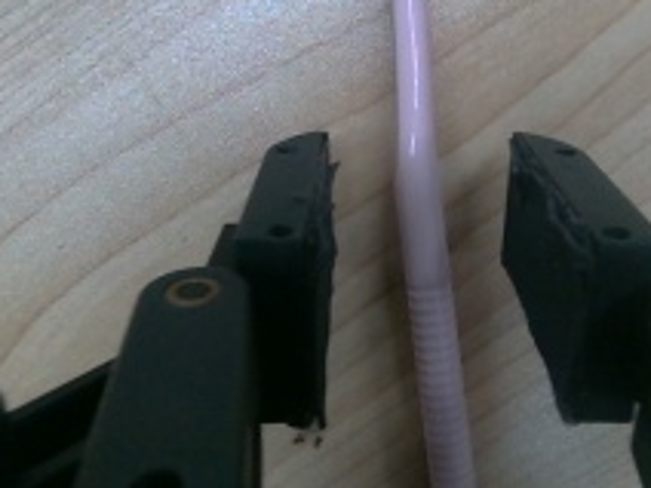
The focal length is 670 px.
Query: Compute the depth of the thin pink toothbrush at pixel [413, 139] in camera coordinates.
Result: 11.0 cm
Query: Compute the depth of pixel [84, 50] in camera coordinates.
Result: 11.2 cm
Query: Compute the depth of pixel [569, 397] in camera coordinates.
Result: 7.9 cm
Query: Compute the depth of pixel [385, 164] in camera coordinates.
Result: 11.4 cm
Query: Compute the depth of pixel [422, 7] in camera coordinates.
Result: 10.6 cm
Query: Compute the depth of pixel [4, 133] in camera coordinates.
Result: 11.6 cm
